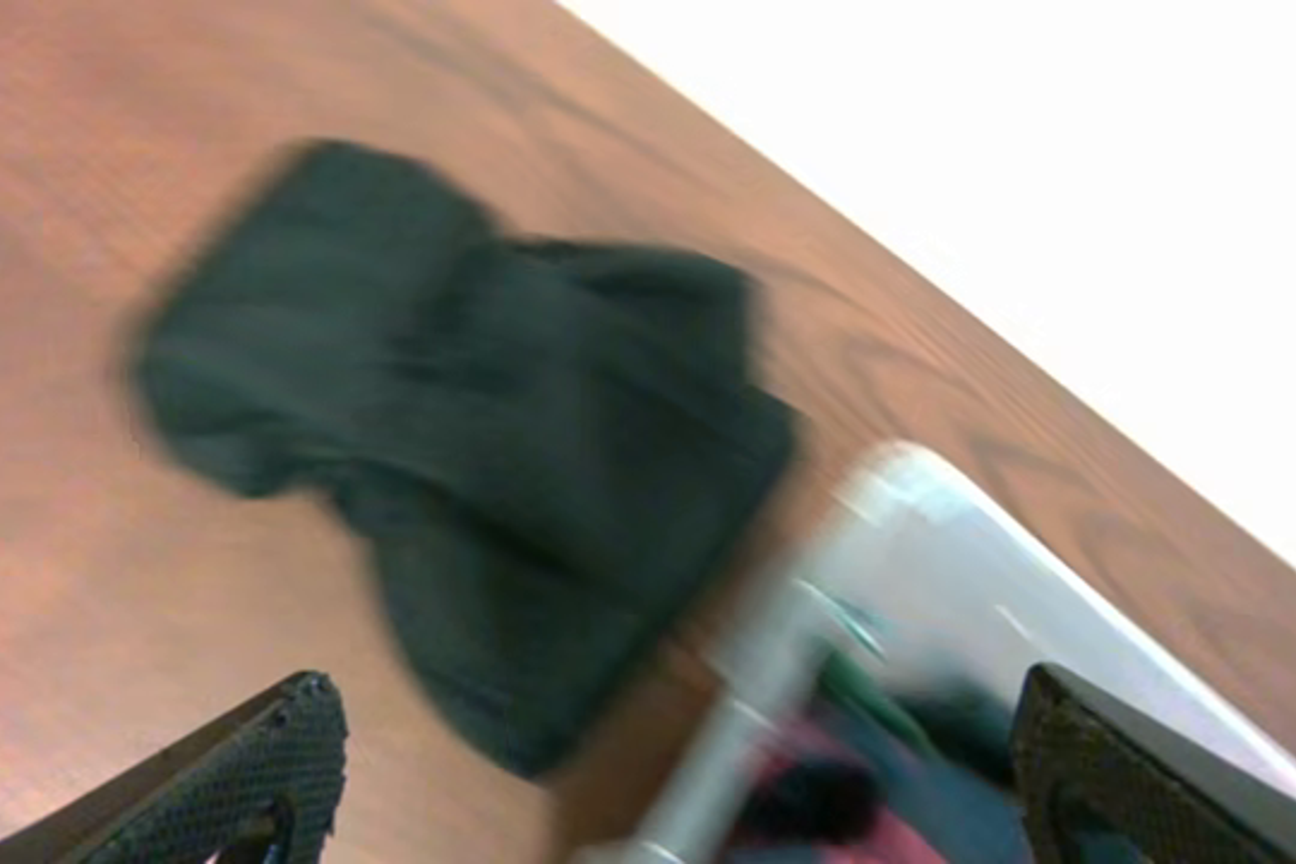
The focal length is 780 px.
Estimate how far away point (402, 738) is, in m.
0.334
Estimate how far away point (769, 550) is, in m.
0.432
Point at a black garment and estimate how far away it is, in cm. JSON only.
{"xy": [414, 363], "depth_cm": 34.1}
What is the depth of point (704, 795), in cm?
23.7
